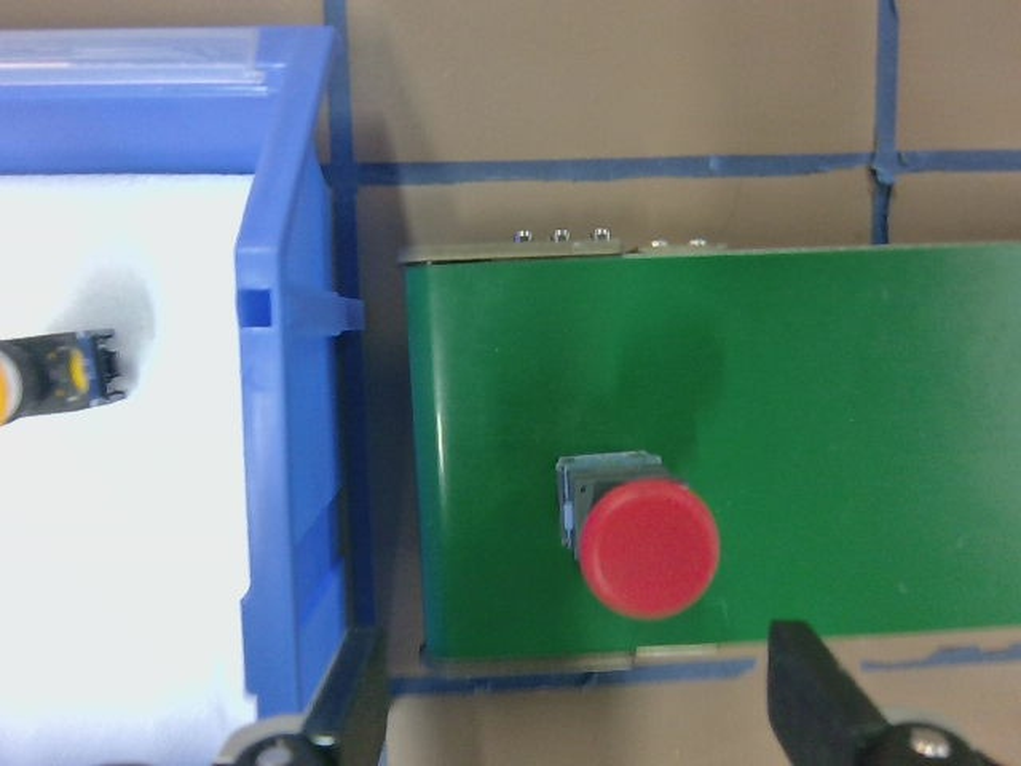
Suppose the camera sits at the origin with axes x forward, y left, z up. Where, in inches, is the red button?
Answer: (8.1, -1.5, -1.7)
